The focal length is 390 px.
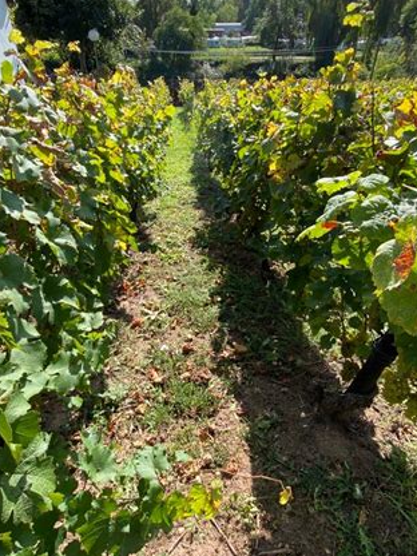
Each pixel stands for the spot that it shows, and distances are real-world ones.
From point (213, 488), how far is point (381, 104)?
11.1 ft

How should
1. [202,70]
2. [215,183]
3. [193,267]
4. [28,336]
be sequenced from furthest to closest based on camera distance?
[202,70], [215,183], [193,267], [28,336]

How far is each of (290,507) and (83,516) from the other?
1332mm

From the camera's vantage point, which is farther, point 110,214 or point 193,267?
point 193,267

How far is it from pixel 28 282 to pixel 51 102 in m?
1.71

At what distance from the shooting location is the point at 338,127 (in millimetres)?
2534

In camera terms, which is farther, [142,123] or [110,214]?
[142,123]

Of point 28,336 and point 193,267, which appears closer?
point 28,336

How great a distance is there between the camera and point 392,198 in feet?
4.91

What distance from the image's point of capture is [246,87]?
19.8 feet

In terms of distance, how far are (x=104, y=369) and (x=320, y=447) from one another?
5.10ft

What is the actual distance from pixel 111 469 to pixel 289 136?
238 centimetres

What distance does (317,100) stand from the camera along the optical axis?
2536 millimetres

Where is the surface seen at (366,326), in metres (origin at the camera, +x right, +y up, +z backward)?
(0.82, -0.24, -2.12)

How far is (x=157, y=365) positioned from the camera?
303 centimetres

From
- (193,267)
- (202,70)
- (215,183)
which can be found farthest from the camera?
(202,70)

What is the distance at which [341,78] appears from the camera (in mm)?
2435

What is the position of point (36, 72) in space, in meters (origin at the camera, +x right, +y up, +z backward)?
(-1.04, 1.25, -2.22)

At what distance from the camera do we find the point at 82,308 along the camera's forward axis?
2.22m

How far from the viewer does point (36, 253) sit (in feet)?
6.05

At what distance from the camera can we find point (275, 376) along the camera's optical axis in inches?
116

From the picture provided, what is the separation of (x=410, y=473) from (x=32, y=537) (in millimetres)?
2041

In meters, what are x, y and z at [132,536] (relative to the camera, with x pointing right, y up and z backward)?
(-0.22, -0.72, -1.14)
